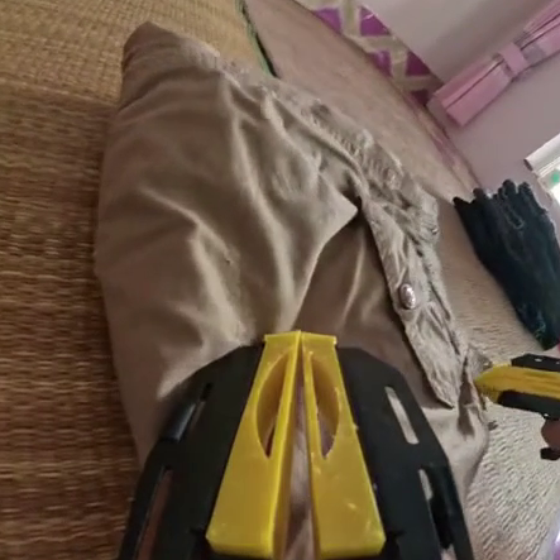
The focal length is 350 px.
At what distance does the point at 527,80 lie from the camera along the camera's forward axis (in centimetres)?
206.0

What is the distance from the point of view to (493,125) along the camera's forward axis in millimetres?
2277

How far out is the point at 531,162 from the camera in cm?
207.7

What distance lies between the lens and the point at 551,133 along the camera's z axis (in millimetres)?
1949

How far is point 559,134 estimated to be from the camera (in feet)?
6.251
